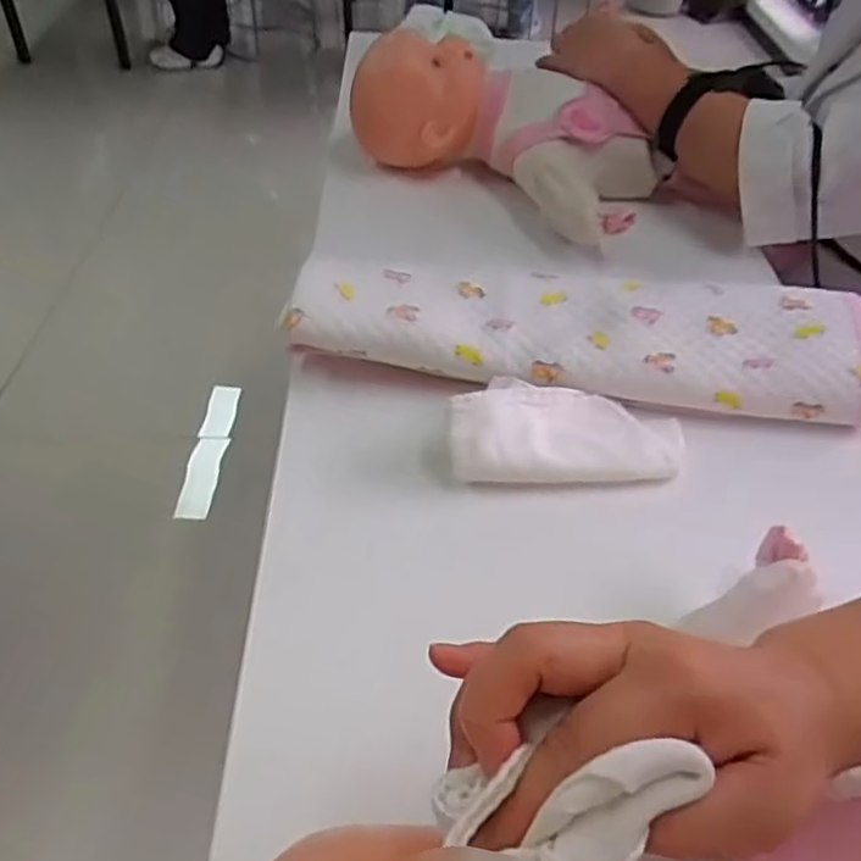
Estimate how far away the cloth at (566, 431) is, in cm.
50.1
